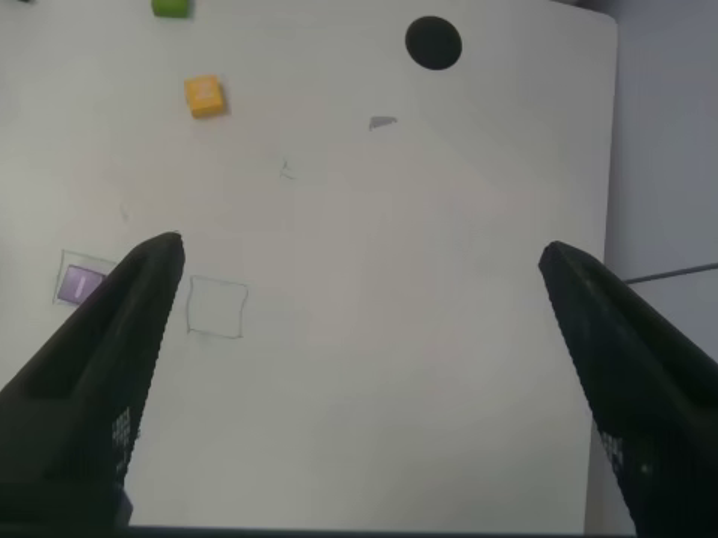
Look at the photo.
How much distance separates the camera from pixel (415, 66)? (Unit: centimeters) 49.1 cm.
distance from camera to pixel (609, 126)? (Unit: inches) 20.7 in.
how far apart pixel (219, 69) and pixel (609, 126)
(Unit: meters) 0.402 m.
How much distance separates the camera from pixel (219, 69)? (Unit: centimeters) 44.9 cm.
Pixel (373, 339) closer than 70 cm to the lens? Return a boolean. True
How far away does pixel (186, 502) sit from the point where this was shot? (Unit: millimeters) 389 mm.
